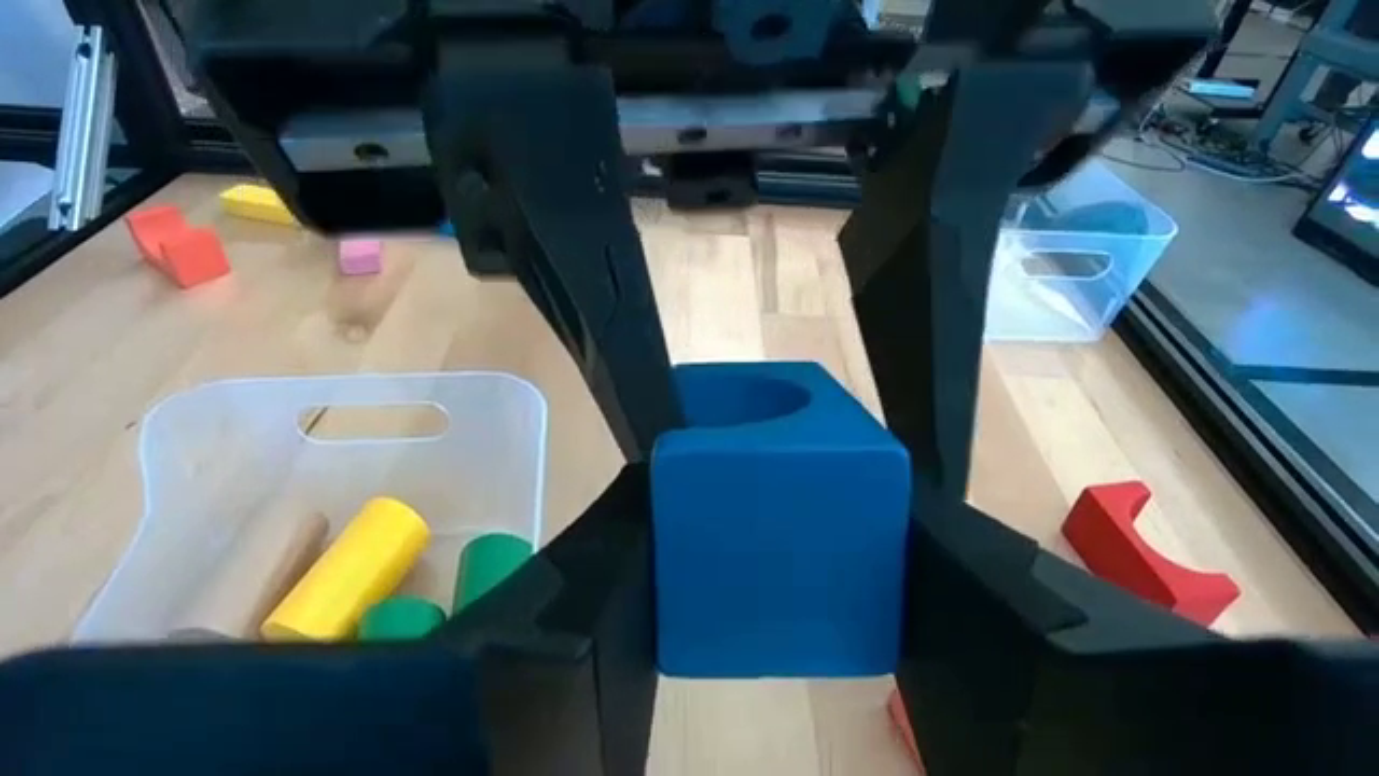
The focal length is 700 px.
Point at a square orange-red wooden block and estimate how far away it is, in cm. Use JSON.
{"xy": [179, 246], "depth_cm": 44.1}
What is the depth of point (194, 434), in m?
0.260
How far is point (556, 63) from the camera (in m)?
0.106
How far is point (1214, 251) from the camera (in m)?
2.520
